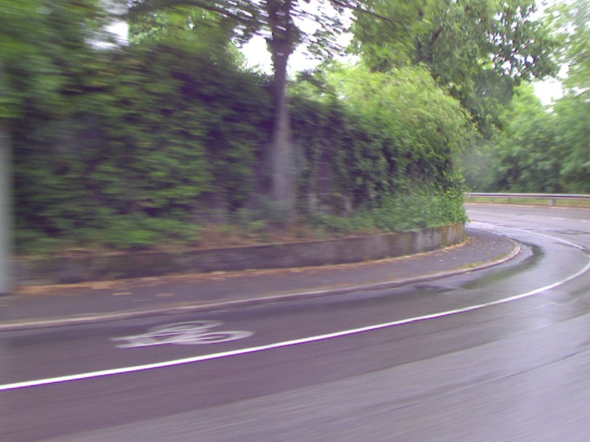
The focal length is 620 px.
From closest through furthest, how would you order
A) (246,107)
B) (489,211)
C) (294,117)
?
(246,107) → (294,117) → (489,211)

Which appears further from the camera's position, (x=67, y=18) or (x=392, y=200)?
(x=392, y=200)

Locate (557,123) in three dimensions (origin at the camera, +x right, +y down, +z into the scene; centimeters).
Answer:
(1761, -636, 4130)

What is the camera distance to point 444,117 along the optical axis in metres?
17.0

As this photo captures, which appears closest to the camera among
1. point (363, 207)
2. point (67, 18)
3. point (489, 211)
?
point (67, 18)

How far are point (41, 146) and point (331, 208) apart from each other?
643 centimetres

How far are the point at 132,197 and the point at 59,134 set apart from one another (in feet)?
4.87

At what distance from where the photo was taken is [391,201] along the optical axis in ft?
47.4

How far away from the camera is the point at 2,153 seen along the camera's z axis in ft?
27.4

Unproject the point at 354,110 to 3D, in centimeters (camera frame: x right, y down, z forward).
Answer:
(132, -237, 1365)

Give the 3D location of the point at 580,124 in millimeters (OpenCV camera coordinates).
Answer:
(18584, -6041, 40043)

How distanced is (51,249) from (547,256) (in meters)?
10.7

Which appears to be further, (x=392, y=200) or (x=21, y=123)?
(x=392, y=200)

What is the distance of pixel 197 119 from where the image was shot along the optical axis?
34.3 feet

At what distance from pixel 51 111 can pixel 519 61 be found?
19.2 metres

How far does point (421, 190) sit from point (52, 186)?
34.8 ft

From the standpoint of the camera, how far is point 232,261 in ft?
33.8

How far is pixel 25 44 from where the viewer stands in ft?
24.5

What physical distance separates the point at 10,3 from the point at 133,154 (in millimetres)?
3078

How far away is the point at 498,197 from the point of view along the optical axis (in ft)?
144

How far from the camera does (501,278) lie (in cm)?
1093

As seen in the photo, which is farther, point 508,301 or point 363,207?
point 363,207

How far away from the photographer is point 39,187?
8.63 metres
